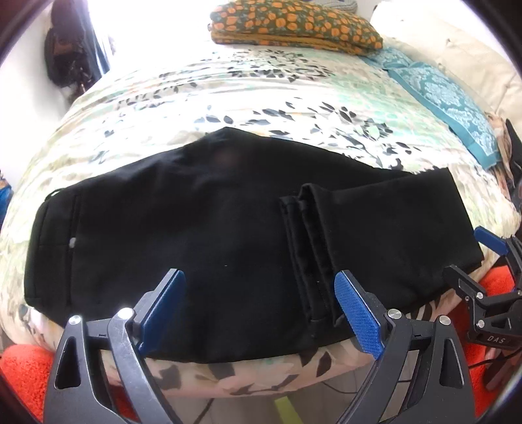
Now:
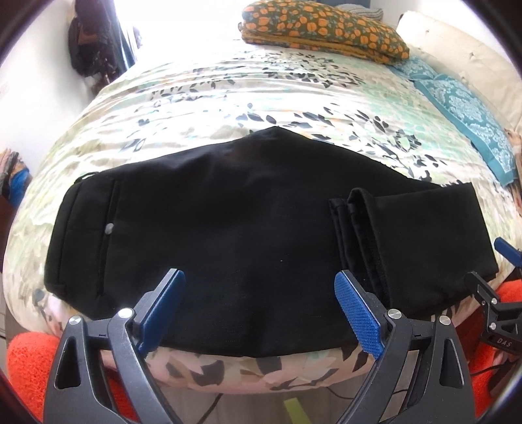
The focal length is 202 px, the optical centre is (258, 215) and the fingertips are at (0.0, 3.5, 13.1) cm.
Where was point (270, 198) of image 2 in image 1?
[217, 202]
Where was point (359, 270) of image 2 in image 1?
[311, 271]
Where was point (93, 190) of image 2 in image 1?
[59, 207]
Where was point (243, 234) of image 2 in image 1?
[190, 240]
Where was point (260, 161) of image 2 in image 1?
[209, 165]
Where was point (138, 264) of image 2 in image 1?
[98, 275]
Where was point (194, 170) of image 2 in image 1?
[145, 179]
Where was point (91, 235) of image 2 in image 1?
[58, 249]
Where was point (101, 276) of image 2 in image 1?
[68, 288]
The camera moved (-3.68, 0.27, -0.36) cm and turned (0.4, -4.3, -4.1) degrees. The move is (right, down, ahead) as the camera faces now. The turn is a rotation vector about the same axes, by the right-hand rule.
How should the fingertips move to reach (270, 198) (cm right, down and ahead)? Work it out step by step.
Match in image 1: (217, 202)
Lens distortion: small
With the camera's turn undone = (217, 202) rotated by (-0.4, 4.3, 4.1) degrees = (234, 201)
Disparity in x = 234 - 270 = -36 px
Pixels from centre = 234 - 258 = -24 px
Depth = (focal length * move right - pixels from centre * move ahead) / disparity = (202 * (-3.68) - (-24) * (-0.36)) / (-36) = (-743.36 - 8.64) / (-36) = -752 / (-36) = 20.9 cm
Right of the camera = (x - centre x) * depth / focal length = (270 - 258) * 20.9 / 202 = 1.2 cm
Down from the camera = (y - centre y) * depth / focal length = (198 - 215) * 20.9 / 202 = -1.8 cm
Offset = (right, down, depth) - fingertips = (1.2, -1.8, 20.9) - (0.0, 3.5, 13.1) = (1.2, -5.3, 7.8) cm
Between the fingers? no
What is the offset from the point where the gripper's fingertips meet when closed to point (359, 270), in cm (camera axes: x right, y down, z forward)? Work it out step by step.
Match in image 1: (311, 271)
Lens distortion: too large to triangulate
Depth: about 16.3 cm
Right of the camera: about 9.2 cm
Down from the camera: about 5.0 cm
Offset = (right, down, depth) - fingertips = (9.2, 5.0, 16.3) - (0.0, 3.5, 13.1) = (9.2, 1.5, 3.2) cm
Between the fingers? no
